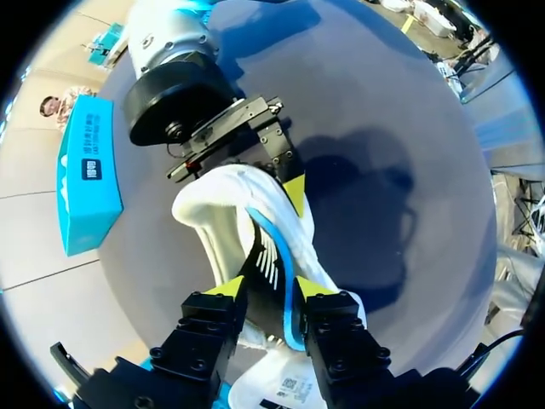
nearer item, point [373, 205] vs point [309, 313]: point [309, 313]
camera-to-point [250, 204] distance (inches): 4.4
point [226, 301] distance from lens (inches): 3.2
